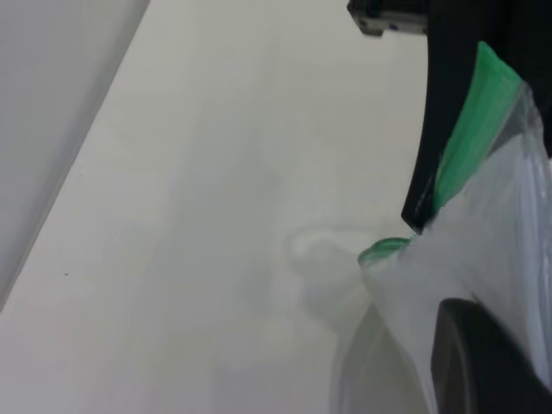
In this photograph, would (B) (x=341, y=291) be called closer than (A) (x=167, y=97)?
Yes

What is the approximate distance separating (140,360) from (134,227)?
0.367 feet

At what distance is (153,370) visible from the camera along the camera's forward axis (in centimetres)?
33.0

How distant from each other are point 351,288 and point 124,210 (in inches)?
7.43

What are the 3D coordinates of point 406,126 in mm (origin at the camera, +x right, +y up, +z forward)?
(109, 76, 462)

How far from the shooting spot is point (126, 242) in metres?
0.40

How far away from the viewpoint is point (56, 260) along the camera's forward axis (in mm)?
388

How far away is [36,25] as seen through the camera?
39.6 cm

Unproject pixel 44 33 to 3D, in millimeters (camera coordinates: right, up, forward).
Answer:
(-181, 138, 407)

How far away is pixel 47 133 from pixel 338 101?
25.0 centimetres

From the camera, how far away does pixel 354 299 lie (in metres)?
0.35

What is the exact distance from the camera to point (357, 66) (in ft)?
1.71

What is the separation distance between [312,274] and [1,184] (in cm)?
22.5

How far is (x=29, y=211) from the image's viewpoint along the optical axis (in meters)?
0.40

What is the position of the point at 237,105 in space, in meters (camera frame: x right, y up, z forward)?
(-0.041, 0.100, 0.491)

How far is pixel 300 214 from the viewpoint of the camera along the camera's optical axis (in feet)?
1.33

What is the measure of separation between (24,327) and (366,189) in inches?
10.39

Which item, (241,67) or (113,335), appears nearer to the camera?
(113,335)

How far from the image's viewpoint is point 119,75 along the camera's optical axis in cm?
51.8

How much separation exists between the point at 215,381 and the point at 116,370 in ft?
0.21

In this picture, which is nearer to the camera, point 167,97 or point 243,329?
point 243,329
